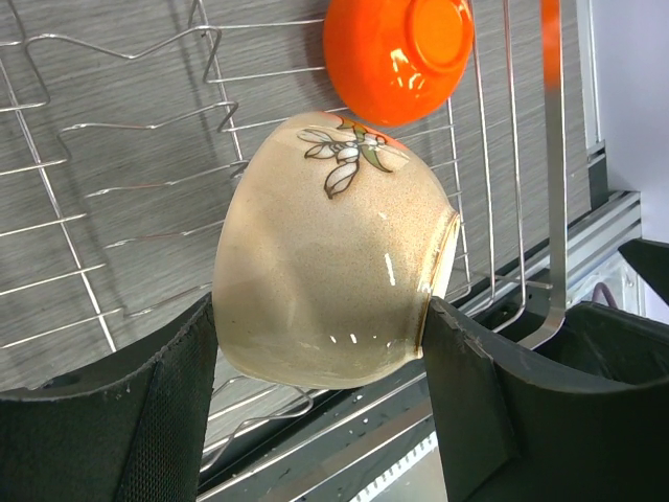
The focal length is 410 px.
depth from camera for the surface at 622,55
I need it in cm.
49.8cm
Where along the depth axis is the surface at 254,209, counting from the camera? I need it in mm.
126mm
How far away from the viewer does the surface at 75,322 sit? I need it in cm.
26.0cm
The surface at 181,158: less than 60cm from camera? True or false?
true
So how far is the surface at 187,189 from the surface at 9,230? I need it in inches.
4.1in
